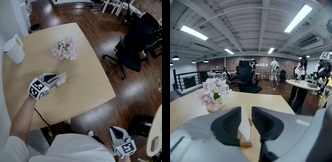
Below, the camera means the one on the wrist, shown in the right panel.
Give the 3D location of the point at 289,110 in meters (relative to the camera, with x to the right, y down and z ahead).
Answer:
(0.262, 0.195, 0.290)

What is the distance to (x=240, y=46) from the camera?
359.5 cm

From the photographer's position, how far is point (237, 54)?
4.443m

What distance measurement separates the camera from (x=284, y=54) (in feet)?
13.488

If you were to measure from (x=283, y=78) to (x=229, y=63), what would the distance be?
16.223 feet

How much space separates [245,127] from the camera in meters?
0.189

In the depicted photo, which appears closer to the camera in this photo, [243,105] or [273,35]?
[243,105]

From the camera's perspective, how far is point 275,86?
3.277 meters

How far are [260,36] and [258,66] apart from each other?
2806 millimetres

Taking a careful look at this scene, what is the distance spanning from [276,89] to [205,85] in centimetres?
300.4

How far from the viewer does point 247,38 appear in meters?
2.575

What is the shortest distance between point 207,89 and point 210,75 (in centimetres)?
288.4

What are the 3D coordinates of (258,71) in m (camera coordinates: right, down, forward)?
(0.660, -0.877, 4.899)

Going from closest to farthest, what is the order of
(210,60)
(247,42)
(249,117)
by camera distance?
(249,117) → (247,42) → (210,60)

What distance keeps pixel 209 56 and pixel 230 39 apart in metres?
3.787

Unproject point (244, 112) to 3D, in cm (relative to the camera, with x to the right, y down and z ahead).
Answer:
(-3.6, 18.7, 28.5)

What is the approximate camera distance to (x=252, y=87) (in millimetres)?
1400

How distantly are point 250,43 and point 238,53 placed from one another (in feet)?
5.188

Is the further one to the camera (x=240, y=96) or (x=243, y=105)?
(x=240, y=96)

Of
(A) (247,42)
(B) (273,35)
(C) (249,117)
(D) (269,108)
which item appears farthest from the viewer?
(A) (247,42)

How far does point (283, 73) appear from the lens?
3.602m

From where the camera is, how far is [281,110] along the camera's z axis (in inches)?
11.94

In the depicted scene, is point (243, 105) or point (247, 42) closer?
point (243, 105)
